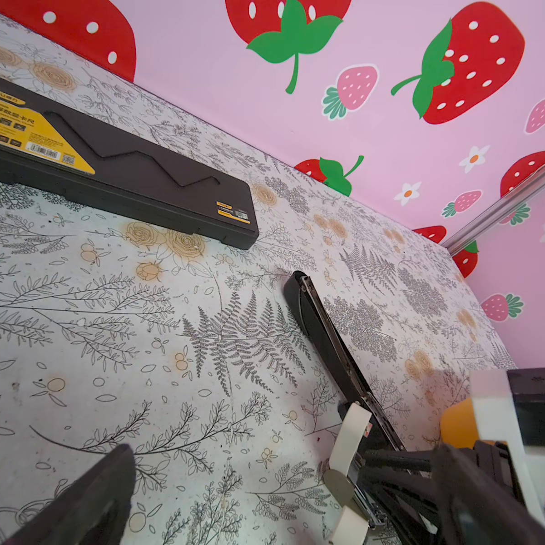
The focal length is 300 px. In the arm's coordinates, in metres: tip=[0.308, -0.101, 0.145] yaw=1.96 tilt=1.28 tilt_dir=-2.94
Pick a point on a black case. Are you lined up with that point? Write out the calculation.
Black case: pixel (149, 184)
Spot straight below the gripper: (159, 527)
Offset right in the image ≈ -0.084 m
Offset up in the image ≈ 0.235 m
Image right, in the arm's axes = (cos(yaw), sin(yaw)) = (cos(1.96), sin(1.96)) = (-0.379, 0.925)
Image up, in the arm's axes = (-sin(yaw), cos(yaw)) = (-0.925, -0.379)
Move = offset right * image right + offset up * image up = -0.084 * (-0.379, 0.925) + 0.235 * (-0.925, -0.379) = (-0.186, -0.167) m
Goal = tip + move = (0.308, -0.101) + (-0.186, -0.167) = (0.122, -0.268) m
Distance to move = sqrt((-0.186)^2 + (-0.167)^2) = 0.250 m
Lined up (within 0.02 m)? 0.250 >= 0.02, so no
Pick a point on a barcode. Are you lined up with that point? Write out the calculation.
Barcode: pixel (37, 148)
Spot straight below the gripper: (159, 527)
Offset right in the image ≈ -0.162 m
Offset up in the image ≈ 0.209 m
Image right, in the arm's axes = (cos(yaw), sin(yaw)) = (cos(1.96), sin(1.96)) = (-0.379, 0.925)
Image up, in the arm's axes = (-sin(yaw), cos(yaw)) = (-0.925, -0.379)
Move = offset right * image right + offset up * image up = -0.162 * (-0.379, 0.925) + 0.209 * (-0.925, -0.379) = (-0.132, -0.229) m
Goal = tip + move = (0.308, -0.101) + (-0.132, -0.229) = (0.176, -0.330) m
Distance to move = sqrt((-0.132)^2 + (-0.229)^2) = 0.264 m
Lined up (within 0.02 m)? 0.264 >= 0.02, so no
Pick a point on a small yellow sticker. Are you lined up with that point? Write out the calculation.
Small yellow sticker: pixel (15, 127)
Spot straight below the gripper: (159, 527)
Offset right in the image ≈ -0.181 m
Offset up in the image ≈ 0.219 m
Image right, in the arm's axes = (cos(yaw), sin(yaw)) = (cos(1.96), sin(1.96)) = (-0.379, 0.925)
Image up, in the arm's axes = (-sin(yaw), cos(yaw)) = (-0.925, -0.379)
Move = offset right * image right + offset up * image up = -0.181 * (-0.379, 0.925) + 0.219 * (-0.925, -0.379) = (-0.134, -0.250) m
Goal = tip + move = (0.308, -0.101) + (-0.134, -0.250) = (0.174, -0.351) m
Distance to move = sqrt((-0.134)^2 + (-0.250)^2) = 0.284 m
Lined up (within 0.02 m)? 0.284 >= 0.02, so no
